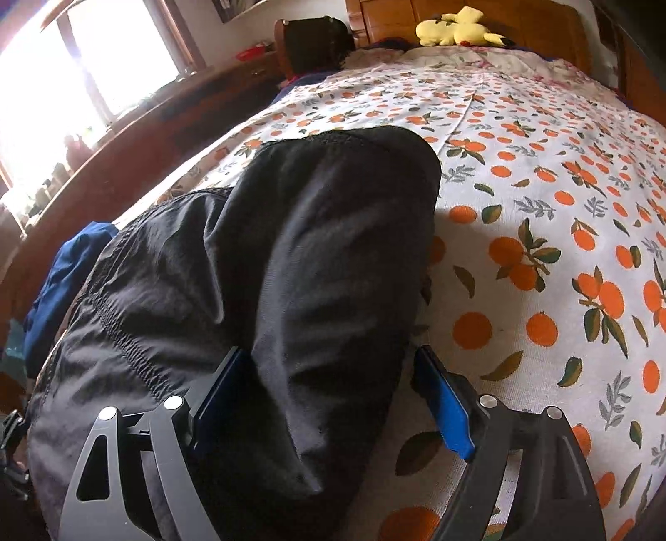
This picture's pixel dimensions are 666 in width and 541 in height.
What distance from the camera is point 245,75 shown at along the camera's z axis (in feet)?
3.491

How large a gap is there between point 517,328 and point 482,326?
0.065ft

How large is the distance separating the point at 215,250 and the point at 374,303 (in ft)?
0.253

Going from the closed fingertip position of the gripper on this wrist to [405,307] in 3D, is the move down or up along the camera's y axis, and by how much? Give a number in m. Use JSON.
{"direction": "up", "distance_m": 0.027}

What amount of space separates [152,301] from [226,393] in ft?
0.249

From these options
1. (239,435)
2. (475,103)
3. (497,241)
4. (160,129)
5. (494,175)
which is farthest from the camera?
(160,129)

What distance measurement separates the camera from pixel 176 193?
350mm

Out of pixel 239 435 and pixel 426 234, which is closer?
pixel 239 435

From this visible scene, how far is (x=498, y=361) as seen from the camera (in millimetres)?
98

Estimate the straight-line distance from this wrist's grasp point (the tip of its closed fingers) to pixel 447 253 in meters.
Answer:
0.090

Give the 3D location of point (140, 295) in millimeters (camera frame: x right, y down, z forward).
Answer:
(-116, 7, 121)

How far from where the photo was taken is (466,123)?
0.856 feet

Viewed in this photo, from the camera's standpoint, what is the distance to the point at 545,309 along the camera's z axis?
0.337ft

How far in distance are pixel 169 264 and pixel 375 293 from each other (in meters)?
0.115

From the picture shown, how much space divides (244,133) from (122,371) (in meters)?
0.461

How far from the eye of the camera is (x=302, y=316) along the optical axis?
0.091 m

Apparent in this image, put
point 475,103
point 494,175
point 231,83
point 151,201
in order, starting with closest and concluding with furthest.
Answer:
point 494,175, point 475,103, point 151,201, point 231,83

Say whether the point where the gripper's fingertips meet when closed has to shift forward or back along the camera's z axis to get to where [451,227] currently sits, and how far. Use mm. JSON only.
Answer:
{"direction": "forward", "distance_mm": 29}

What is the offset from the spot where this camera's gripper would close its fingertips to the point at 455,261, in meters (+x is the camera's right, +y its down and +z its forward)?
(0.071, -0.049, 0.012)

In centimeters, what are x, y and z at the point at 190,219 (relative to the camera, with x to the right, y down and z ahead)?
(-8.6, -3.8, 13.2)

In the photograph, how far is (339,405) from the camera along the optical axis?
0.259 ft

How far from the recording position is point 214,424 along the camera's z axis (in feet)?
0.239

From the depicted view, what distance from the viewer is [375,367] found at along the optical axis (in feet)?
0.282

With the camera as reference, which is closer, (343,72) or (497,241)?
(497,241)

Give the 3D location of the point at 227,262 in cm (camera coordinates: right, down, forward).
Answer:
(-5.0, -1.0, 11.3)

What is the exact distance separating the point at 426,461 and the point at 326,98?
615 millimetres

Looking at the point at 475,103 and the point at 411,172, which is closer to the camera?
the point at 411,172
